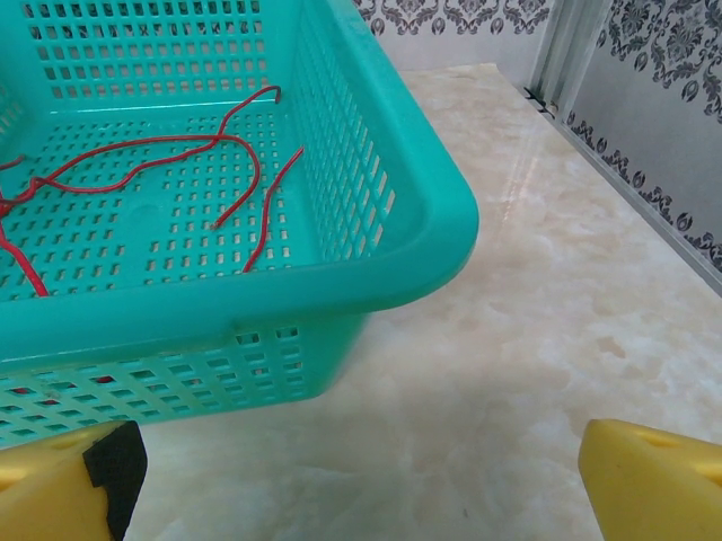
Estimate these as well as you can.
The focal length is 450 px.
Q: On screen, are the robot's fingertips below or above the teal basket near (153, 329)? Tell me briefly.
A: The robot's fingertips appear below the teal basket near (153, 329) in the image.
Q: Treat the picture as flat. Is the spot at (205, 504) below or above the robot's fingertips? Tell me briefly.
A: In the picture, the spot at (205, 504) is below the robot's fingertips.
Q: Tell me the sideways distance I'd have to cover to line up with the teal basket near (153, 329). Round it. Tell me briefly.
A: Approximately 4 cm to the left.
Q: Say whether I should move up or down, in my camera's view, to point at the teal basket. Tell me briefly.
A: I'd say up.
